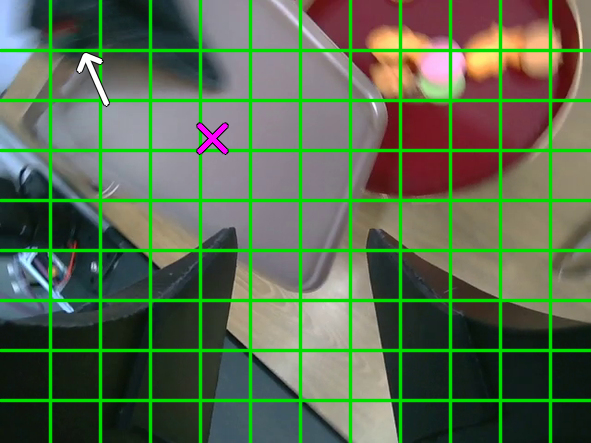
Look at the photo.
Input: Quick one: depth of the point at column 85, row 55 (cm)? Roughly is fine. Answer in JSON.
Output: {"answer_cm": 20}
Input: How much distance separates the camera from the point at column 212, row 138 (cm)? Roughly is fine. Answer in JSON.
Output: {"answer_cm": 23}
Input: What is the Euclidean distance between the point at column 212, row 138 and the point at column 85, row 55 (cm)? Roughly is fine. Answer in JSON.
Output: {"answer_cm": 8}
